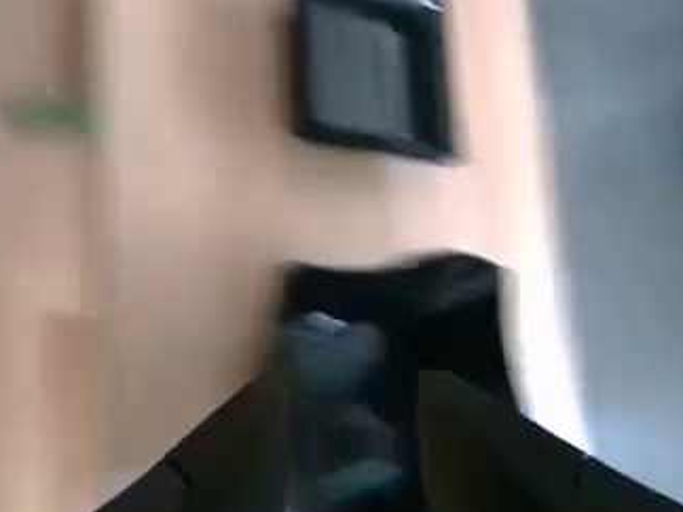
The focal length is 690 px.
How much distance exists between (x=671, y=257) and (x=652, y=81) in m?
0.618

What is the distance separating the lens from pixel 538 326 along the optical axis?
0.282 m

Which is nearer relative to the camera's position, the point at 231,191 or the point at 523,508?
the point at 523,508

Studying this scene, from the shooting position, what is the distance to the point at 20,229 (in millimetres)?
303

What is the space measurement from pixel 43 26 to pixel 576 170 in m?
1.956

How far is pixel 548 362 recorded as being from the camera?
28.3 centimetres

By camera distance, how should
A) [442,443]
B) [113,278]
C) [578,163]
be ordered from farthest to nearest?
1. [578,163]
2. [113,278]
3. [442,443]

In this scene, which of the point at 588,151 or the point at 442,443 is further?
the point at 588,151

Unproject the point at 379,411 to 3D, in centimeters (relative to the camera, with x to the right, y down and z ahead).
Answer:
(1.0, 4.1, 17.9)

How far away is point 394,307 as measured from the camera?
0.198m

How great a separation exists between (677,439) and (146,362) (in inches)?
90.40

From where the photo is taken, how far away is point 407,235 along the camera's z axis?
9.63 inches

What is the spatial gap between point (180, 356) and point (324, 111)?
0.284 ft

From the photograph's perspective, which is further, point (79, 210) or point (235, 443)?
point (79, 210)

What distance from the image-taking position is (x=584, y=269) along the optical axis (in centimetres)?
202.4

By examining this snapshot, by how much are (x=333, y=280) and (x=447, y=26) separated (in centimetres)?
11.1

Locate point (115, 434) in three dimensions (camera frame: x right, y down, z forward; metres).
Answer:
(-0.058, 0.046, 0.172)

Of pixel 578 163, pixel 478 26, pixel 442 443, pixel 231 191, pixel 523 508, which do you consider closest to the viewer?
pixel 523 508

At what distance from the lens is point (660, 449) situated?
6.817ft

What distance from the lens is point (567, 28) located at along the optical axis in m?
2.191

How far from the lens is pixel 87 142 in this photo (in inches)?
12.86

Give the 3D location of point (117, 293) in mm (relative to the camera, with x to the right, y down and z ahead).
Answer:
(-60, 10, 179)

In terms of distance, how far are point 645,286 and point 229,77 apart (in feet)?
7.259
